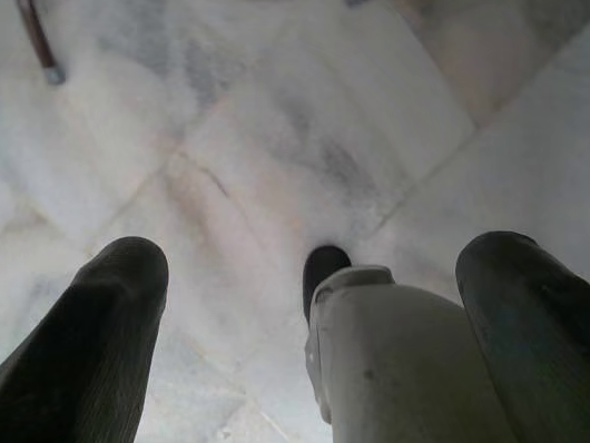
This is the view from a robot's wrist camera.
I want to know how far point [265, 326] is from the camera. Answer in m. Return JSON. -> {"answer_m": 0.610}
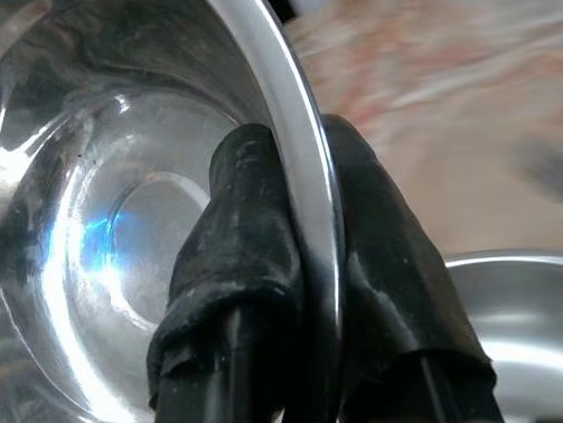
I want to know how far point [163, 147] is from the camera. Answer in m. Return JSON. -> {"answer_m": 0.121}
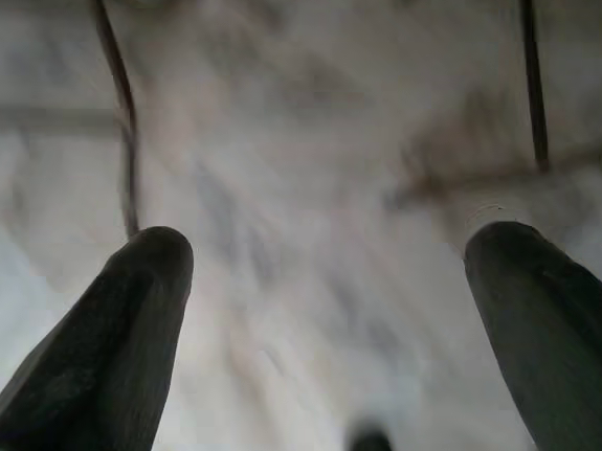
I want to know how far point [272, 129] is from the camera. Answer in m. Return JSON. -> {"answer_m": 0.810}
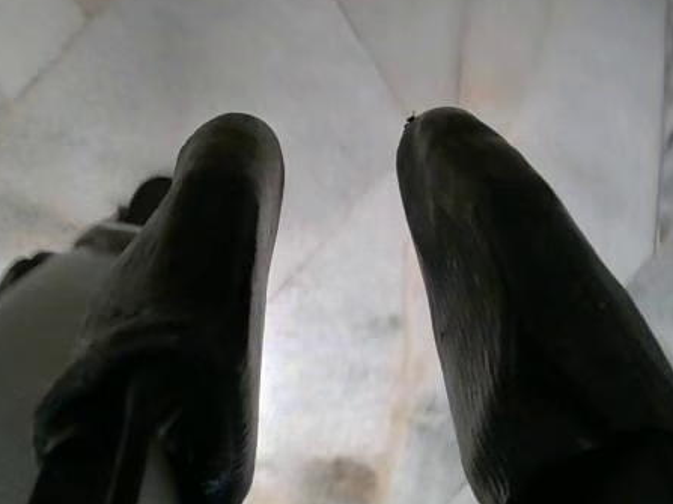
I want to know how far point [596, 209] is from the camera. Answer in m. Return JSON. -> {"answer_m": 0.742}
